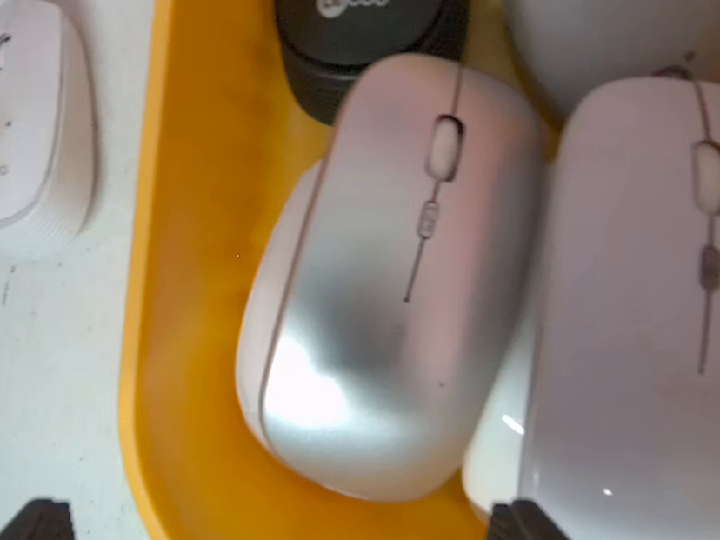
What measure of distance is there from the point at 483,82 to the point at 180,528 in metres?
0.140

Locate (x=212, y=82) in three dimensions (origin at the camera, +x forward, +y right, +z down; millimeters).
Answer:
(168, -45, -53)

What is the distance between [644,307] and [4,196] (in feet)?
0.698

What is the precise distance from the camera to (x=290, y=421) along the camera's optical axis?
6.45 inches

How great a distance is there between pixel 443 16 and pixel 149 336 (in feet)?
0.394

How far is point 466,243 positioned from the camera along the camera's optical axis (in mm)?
152

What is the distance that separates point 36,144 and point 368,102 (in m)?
0.134

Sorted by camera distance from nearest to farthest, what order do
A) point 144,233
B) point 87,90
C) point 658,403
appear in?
point 658,403, point 144,233, point 87,90

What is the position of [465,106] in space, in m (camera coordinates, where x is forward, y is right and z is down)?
(0.154, 0.027, -0.041)

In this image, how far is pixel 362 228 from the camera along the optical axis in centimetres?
15.0

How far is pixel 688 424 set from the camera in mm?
134

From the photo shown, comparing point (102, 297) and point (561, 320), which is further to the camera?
point (102, 297)

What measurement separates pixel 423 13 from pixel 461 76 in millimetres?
23

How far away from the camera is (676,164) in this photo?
0.448 feet

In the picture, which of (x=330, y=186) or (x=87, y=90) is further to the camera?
(x=87, y=90)

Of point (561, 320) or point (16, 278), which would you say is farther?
point (16, 278)

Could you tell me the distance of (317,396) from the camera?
0.159 meters

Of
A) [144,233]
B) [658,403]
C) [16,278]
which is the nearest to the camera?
[658,403]

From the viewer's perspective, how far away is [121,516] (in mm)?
242

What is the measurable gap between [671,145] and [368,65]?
8.2 centimetres

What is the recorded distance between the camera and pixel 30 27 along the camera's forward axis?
21.2 cm

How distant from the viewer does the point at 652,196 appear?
137mm

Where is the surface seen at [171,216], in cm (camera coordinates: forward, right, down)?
(16.2, -5.5, -1.5)
